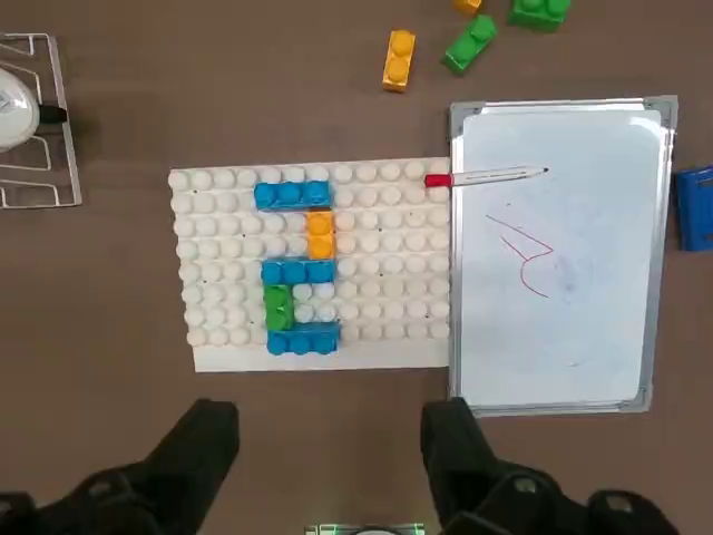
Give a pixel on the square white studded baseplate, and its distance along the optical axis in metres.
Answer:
(384, 284), 0.595 metres

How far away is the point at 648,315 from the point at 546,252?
7.02 inches

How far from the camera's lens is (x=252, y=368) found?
0.65m

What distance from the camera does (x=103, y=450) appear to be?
68.9 centimetres

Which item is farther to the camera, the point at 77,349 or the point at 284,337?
the point at 77,349

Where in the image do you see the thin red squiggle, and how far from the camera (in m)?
(524, 254), 0.590 m

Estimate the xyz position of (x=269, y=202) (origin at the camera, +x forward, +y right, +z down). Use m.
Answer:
(0.534, -0.112, -0.086)

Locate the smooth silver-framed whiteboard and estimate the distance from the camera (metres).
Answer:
[579,336], 0.611 metres

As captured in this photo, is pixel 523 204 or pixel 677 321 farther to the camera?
pixel 677 321

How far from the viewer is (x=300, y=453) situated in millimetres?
677

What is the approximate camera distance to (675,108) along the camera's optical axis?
0.55m

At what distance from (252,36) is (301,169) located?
0.636ft

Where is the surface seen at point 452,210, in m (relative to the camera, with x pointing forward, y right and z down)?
(0.578, 0.125, -0.083)

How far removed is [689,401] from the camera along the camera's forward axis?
0.64 metres

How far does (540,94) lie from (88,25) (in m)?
0.62

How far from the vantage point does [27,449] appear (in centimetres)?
69.3

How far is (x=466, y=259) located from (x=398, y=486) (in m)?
0.38

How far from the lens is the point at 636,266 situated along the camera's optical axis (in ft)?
1.94

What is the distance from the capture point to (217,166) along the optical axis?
60.6cm
